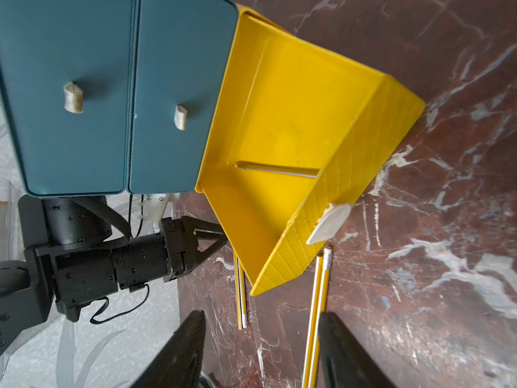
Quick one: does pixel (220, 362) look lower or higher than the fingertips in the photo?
lower

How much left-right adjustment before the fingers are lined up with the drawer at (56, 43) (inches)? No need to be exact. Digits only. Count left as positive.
+5

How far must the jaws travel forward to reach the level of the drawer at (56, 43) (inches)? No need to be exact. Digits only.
4

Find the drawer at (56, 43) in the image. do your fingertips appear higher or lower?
lower

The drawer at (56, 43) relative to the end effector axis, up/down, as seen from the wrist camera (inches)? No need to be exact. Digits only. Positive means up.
+4

